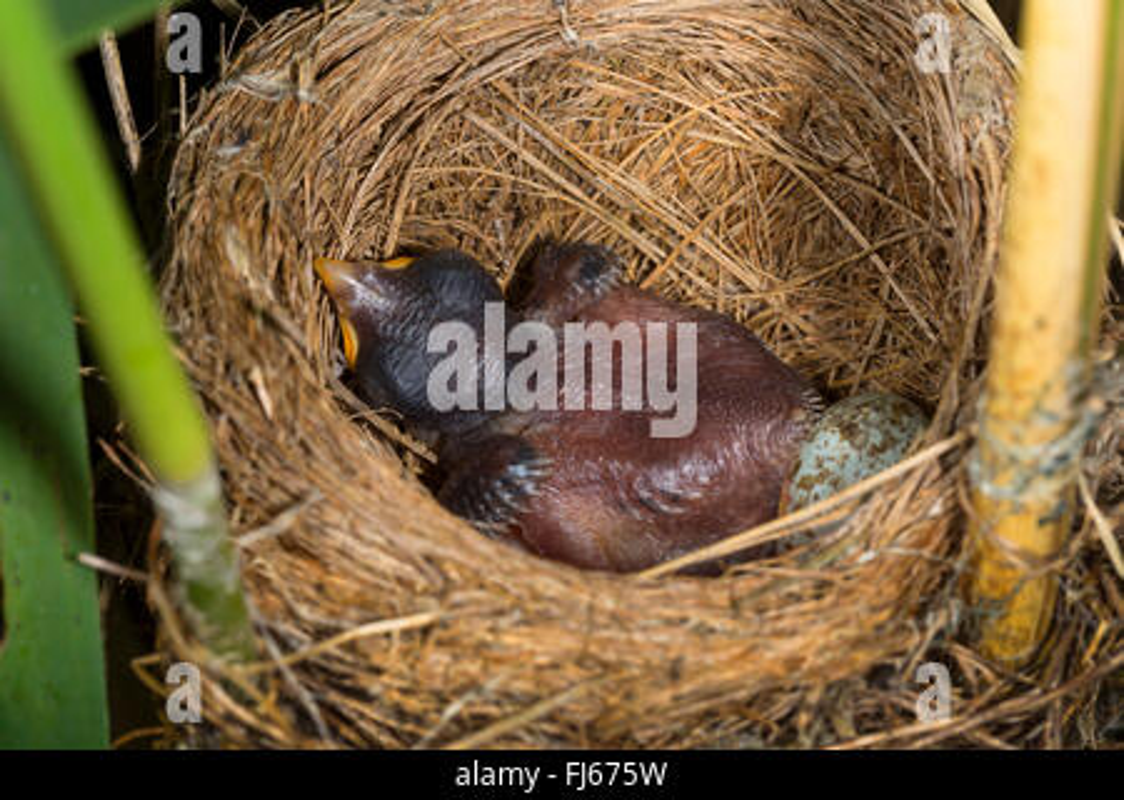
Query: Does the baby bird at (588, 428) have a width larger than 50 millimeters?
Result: no
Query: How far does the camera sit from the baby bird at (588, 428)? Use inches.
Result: 7.6
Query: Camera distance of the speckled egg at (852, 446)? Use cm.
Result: 17.9
